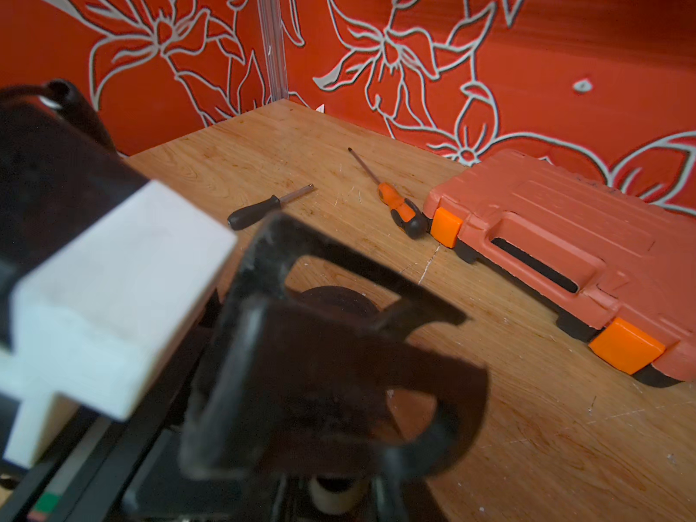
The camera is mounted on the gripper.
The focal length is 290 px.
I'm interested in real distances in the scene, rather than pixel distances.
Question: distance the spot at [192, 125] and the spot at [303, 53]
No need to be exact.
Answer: 12 inches

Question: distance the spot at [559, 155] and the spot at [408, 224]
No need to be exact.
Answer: 11 inches

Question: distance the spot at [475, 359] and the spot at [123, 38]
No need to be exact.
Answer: 28 inches

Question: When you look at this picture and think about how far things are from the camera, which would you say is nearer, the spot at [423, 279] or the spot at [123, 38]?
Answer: The spot at [423, 279]

